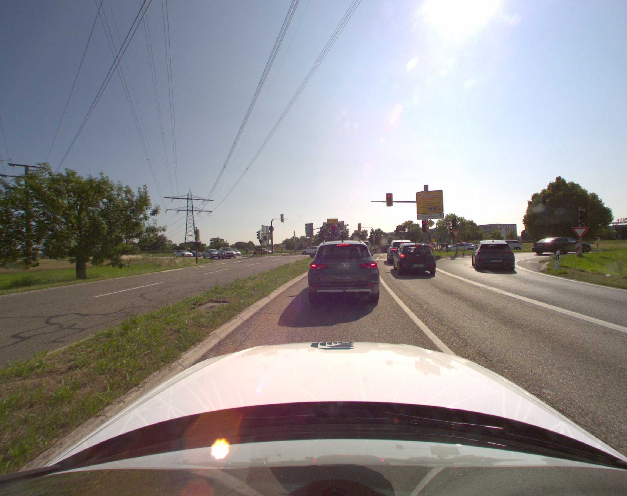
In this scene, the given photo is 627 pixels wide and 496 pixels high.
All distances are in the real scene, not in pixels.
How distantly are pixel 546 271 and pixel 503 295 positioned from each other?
7681mm

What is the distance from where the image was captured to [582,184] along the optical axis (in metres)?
35.3

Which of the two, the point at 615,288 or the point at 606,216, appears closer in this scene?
the point at 615,288

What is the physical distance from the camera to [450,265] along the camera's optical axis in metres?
15.5

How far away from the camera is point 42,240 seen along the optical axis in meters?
13.0

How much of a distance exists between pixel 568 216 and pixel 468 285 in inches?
1572

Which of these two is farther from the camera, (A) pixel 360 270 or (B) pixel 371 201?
(B) pixel 371 201

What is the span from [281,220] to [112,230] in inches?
1158

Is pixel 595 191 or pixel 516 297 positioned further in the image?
pixel 595 191

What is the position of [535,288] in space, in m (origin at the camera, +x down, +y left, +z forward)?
(1.26, -7.00, 7.85)

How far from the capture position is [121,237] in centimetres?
1551

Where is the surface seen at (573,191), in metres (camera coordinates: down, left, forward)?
(-8.08, -37.84, 35.65)

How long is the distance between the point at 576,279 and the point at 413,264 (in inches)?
232

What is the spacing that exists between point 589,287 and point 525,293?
2.54 metres

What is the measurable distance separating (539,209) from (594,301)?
4195cm

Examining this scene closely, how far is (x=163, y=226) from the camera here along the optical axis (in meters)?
18.0

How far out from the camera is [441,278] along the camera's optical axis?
10.4 meters

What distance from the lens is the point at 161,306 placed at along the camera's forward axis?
6799mm

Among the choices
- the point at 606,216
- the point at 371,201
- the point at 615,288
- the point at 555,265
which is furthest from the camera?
the point at 606,216

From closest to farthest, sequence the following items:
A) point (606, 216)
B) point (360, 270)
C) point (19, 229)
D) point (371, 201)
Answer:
point (360, 270)
point (19, 229)
point (371, 201)
point (606, 216)

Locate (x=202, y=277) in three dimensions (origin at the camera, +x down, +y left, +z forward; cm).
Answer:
(137, 526, 1295)

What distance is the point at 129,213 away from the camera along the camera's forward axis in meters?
18.3

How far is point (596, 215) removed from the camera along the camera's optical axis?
3257 centimetres
